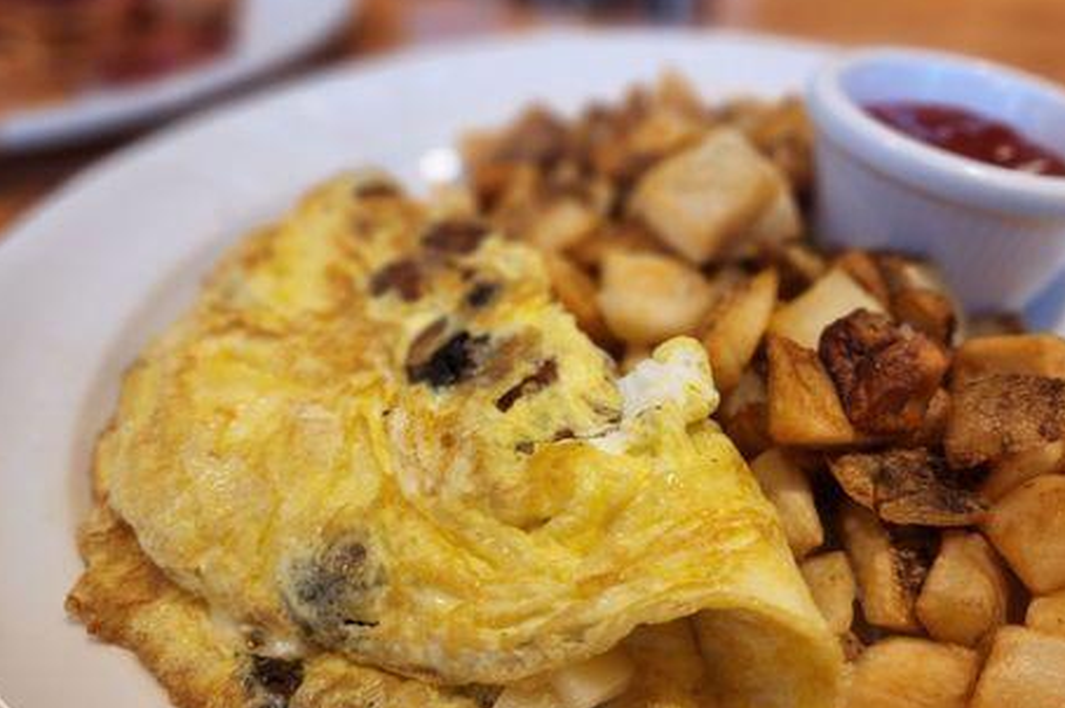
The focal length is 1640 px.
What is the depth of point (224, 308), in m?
0.36
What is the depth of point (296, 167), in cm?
45.7
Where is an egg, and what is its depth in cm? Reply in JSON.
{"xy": [442, 526], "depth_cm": 29.4}
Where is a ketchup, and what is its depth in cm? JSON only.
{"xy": [972, 137], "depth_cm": 37.2}
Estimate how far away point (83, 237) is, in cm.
40.4
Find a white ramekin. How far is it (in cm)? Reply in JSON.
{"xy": [962, 191], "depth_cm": 34.8}
